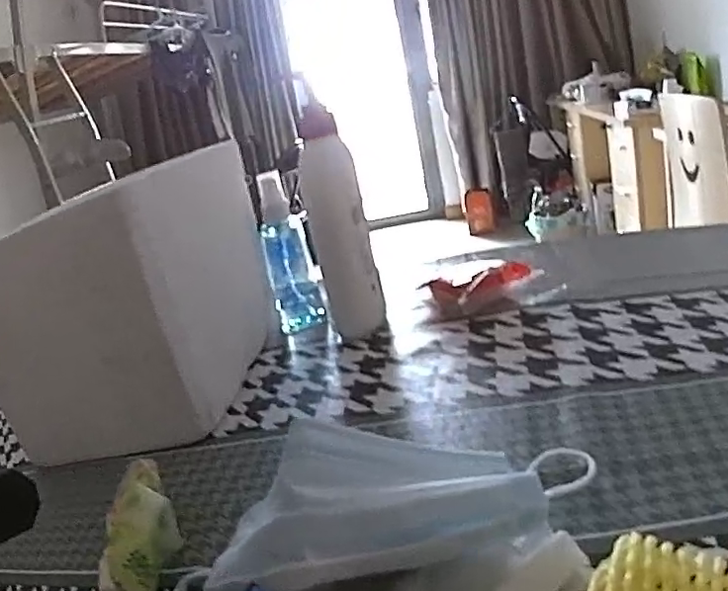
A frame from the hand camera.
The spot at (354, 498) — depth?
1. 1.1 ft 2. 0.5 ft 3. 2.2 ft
2
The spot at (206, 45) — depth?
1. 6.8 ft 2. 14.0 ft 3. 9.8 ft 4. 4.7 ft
3
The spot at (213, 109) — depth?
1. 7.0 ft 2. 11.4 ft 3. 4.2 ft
2
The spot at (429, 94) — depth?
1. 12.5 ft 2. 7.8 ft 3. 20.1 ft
1
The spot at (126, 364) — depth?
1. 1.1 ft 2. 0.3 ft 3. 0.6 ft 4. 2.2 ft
1
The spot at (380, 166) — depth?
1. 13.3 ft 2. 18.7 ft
1
